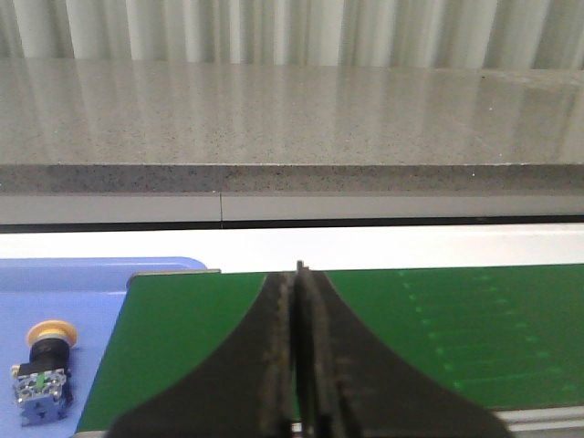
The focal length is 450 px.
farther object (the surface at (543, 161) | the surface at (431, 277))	surface at (543, 161)
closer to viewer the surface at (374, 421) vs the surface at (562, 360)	surface at (374, 421)
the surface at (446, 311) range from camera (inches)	14.3
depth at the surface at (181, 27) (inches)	40.0
